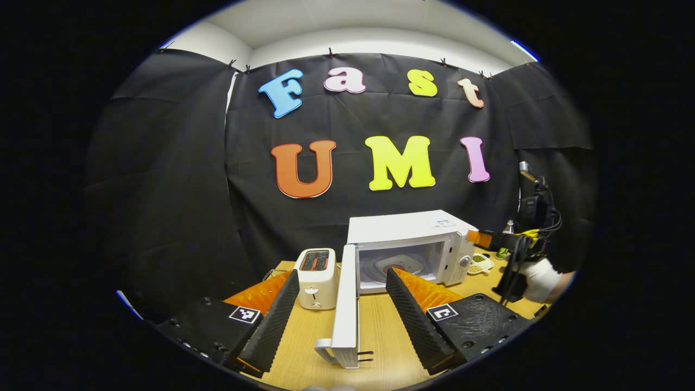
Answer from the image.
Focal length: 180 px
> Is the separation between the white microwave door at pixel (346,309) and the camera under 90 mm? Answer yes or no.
no
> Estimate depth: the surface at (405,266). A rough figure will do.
547 mm
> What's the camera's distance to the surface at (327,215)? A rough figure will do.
764 mm
